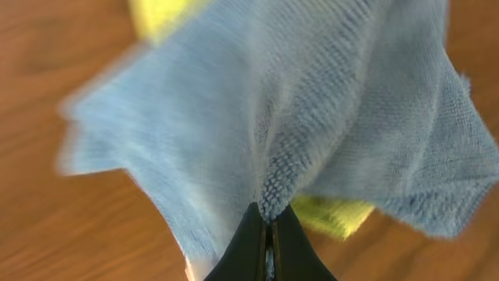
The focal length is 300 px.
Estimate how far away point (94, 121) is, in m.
0.210
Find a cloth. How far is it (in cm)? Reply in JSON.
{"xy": [309, 38], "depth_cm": 17.0}
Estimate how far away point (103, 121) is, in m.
0.207
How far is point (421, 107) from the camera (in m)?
0.163
